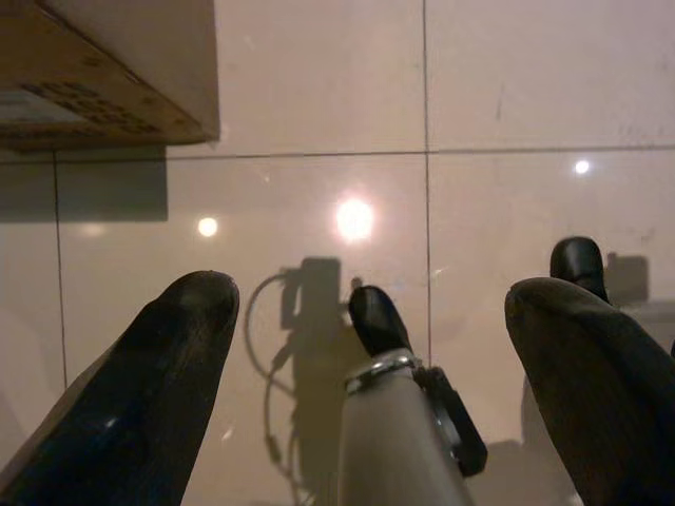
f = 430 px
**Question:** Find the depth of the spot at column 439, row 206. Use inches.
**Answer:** About 24.5 in from the camera.

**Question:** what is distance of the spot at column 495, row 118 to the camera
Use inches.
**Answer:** About 24.1 in from the camera.

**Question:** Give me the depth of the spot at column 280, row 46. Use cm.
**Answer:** The camera is 58.3 cm from the spot at column 280, row 46.

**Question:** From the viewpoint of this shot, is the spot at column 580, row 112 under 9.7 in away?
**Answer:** no

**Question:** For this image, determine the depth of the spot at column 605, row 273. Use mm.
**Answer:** That's 632 mm.

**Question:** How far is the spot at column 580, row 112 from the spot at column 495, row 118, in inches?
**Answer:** My estimate is 4.9 in.

